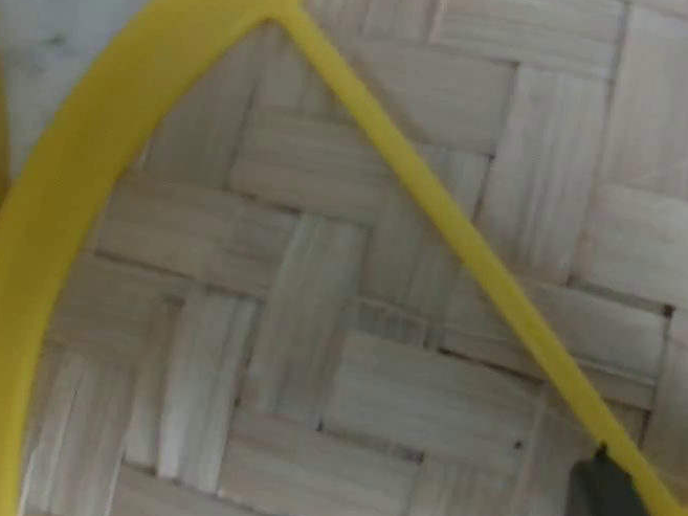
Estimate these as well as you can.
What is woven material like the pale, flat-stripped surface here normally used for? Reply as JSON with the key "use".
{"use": "making baskets, trays or mats"}
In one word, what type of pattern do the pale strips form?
Woven
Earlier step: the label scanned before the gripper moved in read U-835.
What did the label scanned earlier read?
It read U-835
What's the z-distance of the spot near (369, 350) from the camera in meters?
0.139 metres
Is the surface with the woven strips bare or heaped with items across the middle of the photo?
It is mostly bare, with no heap of items on it.
How distant is pixel (519, 155) from the spot near (369, 350) in meters?
0.037 metres
